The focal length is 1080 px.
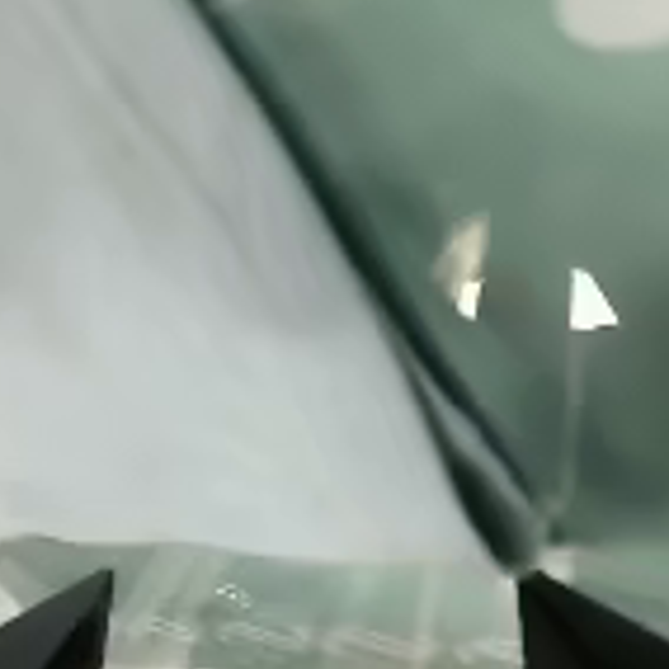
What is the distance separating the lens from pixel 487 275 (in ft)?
0.507

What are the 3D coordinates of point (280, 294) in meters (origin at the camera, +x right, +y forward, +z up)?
(-0.009, 0.176, 0.006)

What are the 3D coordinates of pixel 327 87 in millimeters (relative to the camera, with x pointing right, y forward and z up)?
(-1, 143, 32)

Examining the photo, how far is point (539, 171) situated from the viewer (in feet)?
0.452

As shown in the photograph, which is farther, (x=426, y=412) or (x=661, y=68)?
(x=426, y=412)

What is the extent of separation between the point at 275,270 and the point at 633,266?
0.057 m

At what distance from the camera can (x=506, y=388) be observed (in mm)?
170

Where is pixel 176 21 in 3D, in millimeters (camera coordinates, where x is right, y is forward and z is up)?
(-21, 145, 42)

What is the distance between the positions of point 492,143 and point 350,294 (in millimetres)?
40

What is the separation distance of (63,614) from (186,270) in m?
0.059

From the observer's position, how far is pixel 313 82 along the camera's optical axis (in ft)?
0.470

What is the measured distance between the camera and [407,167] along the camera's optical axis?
146 millimetres

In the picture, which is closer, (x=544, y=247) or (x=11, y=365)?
(x=544, y=247)

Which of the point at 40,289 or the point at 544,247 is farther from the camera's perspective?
the point at 40,289

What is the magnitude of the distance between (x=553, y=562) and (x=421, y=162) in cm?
9.0

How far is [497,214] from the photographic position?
0.146 metres

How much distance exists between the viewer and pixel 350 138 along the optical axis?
14.7cm

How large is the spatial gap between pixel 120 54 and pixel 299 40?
0.098ft

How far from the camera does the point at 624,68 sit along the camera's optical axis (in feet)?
0.403

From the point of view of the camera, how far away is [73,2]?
15.1 cm

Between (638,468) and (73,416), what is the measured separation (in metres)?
0.124
